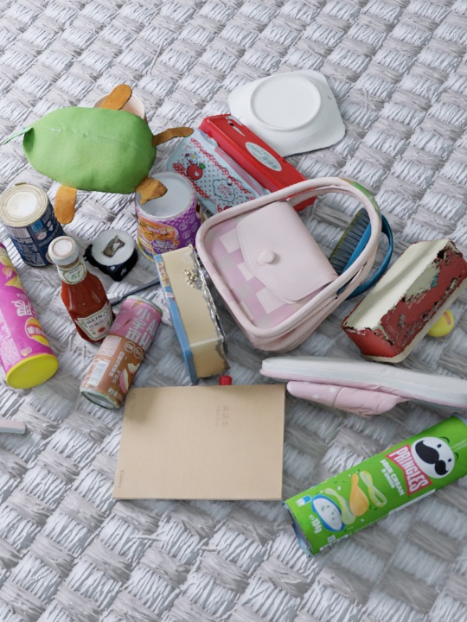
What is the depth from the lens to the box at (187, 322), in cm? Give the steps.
Edges: (175, 249), (213, 376)
Physical size across the line of sight ~ 17.4 cm
Apparent size = sqrt((213 - 175)**2 + (376 - 249)**2) = 133 px
Focal length ~ 790 px
Distance from the camera = focal length * physical size / apparent size = 790 * 17.4 / 133 = 103.4 cm
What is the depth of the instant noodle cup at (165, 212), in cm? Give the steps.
Edges: (167, 171), (166, 252)
Physical size across the line of sight ~ 11.4 cm
Apparent size = sqrt((167 - 166)**2 + (252 - 171)**2) = 81 px
Distance from the camera = focal length * physical size / apparent size = 790 * 11.4 / 81 = 111.2 cm
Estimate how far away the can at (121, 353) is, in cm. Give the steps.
Edges: (147, 300), (97, 404)
Physical size across the line of sight ~ 15.3 cm
Apparent size = sqrt((147 - 97)**2 + (404 - 300)**2) = 115 px
Distance from the camera = focal length * physical size / apparent size = 790 * 15.3 / 115 = 105.1 cm
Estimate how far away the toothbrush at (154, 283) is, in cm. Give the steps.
Edges: (111, 305), (200, 261)
Physical size across the line of sight ~ 14.0 cm
Apparent size = sqrt((200 - 111)**2 + (305 - 261)**2) = 99 px
Distance from the camera = focal length * physical size / apparent size = 790 * 14.0 / 99 = 111.7 cm
